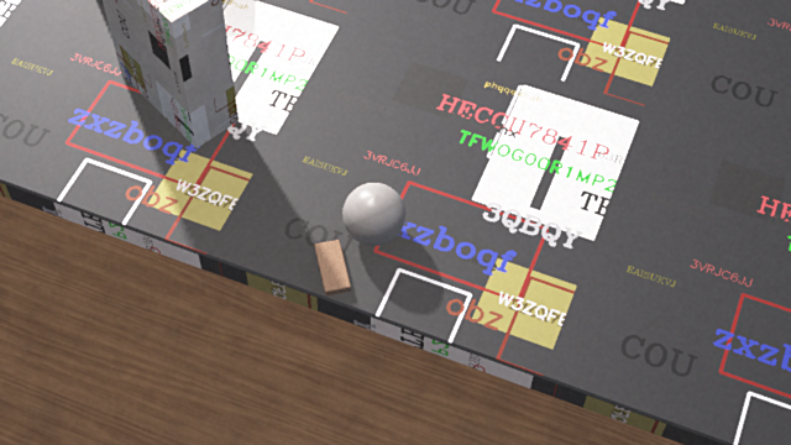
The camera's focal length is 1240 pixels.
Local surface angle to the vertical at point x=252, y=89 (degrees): 90
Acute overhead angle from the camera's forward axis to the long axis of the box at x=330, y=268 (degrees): 14
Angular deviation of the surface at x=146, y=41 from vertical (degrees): 0
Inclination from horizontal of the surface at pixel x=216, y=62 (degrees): 90
